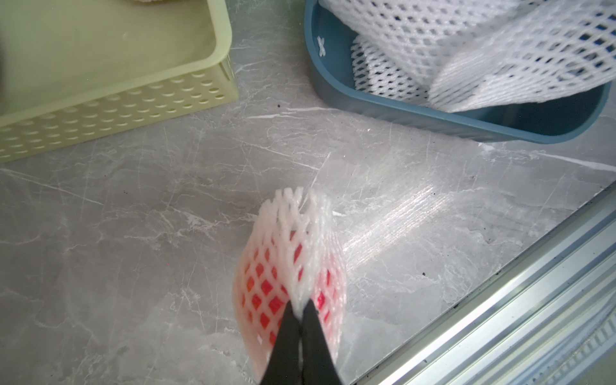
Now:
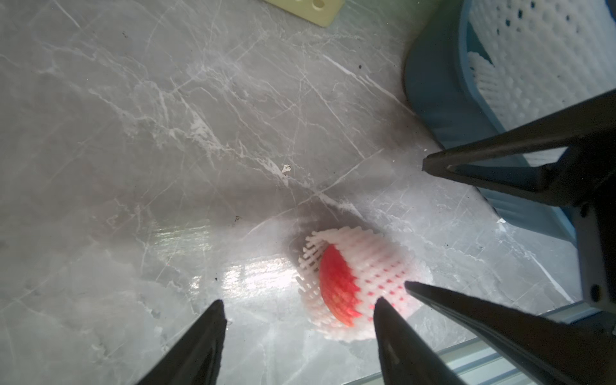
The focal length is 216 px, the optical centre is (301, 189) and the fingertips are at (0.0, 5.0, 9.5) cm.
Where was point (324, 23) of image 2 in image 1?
[236, 97]
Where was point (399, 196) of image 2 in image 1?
[365, 180]
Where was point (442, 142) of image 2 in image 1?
[378, 117]
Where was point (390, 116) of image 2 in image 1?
[323, 124]
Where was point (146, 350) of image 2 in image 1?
[232, 379]
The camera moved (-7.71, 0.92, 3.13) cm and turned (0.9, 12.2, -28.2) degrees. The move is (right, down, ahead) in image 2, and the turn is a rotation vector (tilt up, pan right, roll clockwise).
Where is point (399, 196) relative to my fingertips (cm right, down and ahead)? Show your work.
Same point in image 1: (365, 180)
Lens distortion: small
Without the rotation = (365, 180) rotated by (-0.9, -12.2, 28.2) degrees = (315, 203)
Disparity in x = 315 - 399 = -84 px
Pixels from centre = 315 - 301 = 14 px
Depth = (focal length * move right - pixels from centre * move ahead) / disparity = (216 * (-7.71) - 14 * 3.13) / (-84) = (-1665.36 - 43.82) / (-84) = -1709.18 / (-84) = 20.3 cm
Right of the camera = (x - centre x) * depth / focal length = (399 - 301) * 20.3 / 216 = 9.2 cm
Down from the camera = (y - centre y) * depth / focal length = (196 - 189) * 20.3 / 216 = 0.7 cm
Offset = (right, down, depth) - fingertips = (9.2, 0.7, 20.3) - (0.0, 5.0, 9.5) = (9.2, -4.3, 10.8) cm
Would closing now pinch that exact spot? no
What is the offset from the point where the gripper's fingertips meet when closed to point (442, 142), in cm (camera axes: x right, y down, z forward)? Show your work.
Same point in image 1: (378, 117)
Lens distortion: small
Without the rotation = (378, 117) rotated by (-0.9, -12.2, 28.2) degrees = (353, 156)
Disparity in x = 353 - 442 = -89 px
Pixels from centre = 353 - 301 = 52 px
Depth = (focal length * move right - pixels from centre * move ahead) / disparity = (216 * (-7.71) - 52 * 3.13) / (-89) = (-1665.36 - 162.76) / (-89) = -1828.12 / (-89) = 20.5 cm
Right of the camera ~ 13.5 cm
Down from the camera ~ -4.2 cm
Offset = (right, down, depth) - fingertips = (13.5, -4.2, 20.5) - (0.0, 5.0, 9.5) = (13.5, -9.2, 11.0) cm
Would closing now pinch that exact spot? no
